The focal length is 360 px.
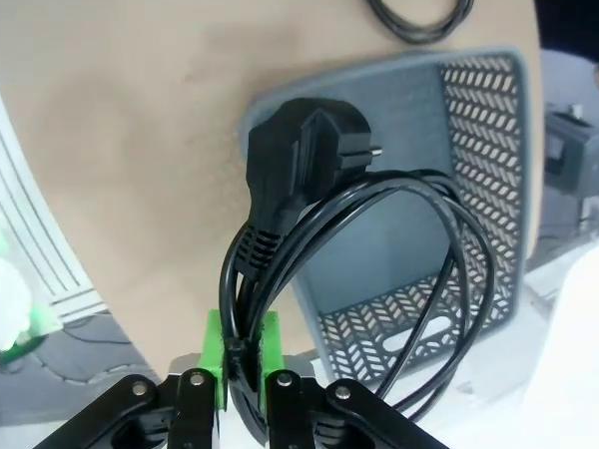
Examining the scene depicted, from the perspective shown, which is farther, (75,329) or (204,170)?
(75,329)

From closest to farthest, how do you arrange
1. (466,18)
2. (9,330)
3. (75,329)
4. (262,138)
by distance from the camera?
(262,138), (466,18), (9,330), (75,329)

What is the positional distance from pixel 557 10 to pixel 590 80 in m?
1.284

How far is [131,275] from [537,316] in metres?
0.967

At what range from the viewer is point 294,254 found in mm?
118

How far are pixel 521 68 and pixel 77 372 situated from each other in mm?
1994

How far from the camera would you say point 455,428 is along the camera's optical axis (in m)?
1.267

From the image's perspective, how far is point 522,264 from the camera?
0.313m

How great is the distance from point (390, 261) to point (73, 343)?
5.259 feet

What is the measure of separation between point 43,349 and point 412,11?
1910mm

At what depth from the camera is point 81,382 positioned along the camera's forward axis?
151.3 cm

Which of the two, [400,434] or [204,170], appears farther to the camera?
[204,170]

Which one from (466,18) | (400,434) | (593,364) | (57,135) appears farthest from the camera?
(593,364)

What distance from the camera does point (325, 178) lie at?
0.112 metres

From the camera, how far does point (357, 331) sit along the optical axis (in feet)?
1.354

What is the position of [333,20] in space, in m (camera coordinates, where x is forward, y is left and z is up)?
(0.301, -0.031, 0.190)

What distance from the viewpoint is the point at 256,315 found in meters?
0.123

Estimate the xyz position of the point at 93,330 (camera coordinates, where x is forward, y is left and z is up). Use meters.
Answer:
(1.396, 0.923, -0.466)

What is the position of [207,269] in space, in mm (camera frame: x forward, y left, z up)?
(388, 101, -49)

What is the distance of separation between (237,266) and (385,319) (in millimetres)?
334

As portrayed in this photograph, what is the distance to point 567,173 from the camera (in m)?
1.155

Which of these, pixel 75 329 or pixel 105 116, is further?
pixel 75 329

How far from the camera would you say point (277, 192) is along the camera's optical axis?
0.111m
